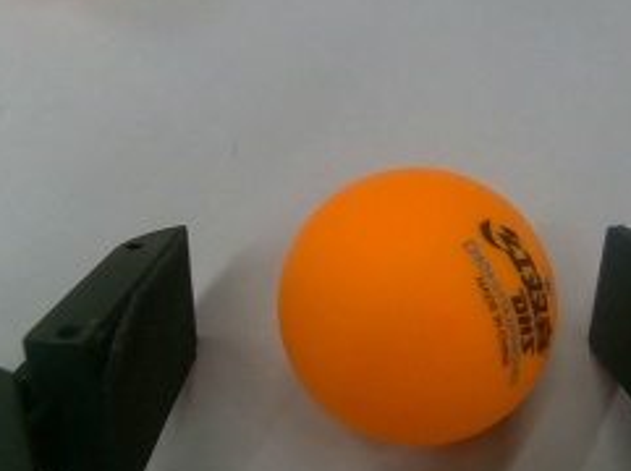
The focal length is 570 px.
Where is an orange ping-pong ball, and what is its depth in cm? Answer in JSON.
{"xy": [417, 304], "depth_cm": 6.7}
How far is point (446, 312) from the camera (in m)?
0.067
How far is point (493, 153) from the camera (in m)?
0.123
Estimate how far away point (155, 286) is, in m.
0.074
